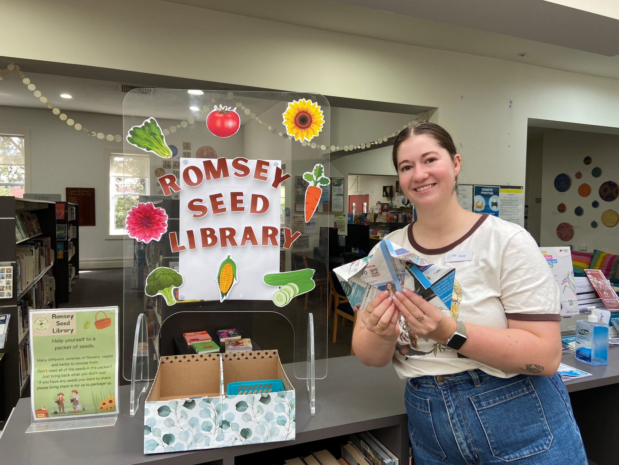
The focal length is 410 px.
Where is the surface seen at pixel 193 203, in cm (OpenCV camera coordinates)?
(-40, -10, 141)

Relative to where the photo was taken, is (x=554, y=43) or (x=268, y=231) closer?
(x=268, y=231)

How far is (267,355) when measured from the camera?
1444 mm

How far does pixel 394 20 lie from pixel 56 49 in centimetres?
277

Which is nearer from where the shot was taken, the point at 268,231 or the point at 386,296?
the point at 386,296

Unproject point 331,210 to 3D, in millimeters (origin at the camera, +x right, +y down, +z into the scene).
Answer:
(451, -461, 8453)

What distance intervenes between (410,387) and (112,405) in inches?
36.9

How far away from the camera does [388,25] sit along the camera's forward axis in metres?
3.79

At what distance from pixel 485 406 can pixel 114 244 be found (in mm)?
10242

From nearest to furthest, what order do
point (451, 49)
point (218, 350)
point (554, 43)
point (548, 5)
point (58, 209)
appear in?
point (218, 350) → point (548, 5) → point (554, 43) → point (451, 49) → point (58, 209)

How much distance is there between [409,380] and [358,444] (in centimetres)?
43

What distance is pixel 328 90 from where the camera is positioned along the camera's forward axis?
3916 mm

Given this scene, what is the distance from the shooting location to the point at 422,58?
4.29m

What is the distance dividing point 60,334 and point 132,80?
2.79 m

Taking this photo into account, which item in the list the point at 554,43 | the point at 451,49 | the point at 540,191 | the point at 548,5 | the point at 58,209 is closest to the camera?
the point at 548,5

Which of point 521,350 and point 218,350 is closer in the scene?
point 521,350

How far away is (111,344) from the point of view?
1.29m

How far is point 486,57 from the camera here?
4.59 meters

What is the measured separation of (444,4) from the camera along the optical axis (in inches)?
110

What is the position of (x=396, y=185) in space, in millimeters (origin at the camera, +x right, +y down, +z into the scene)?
(1732, -939, 8148)

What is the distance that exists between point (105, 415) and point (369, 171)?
694 cm

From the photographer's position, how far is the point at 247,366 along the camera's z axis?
1427 mm

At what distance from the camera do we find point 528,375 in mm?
1095
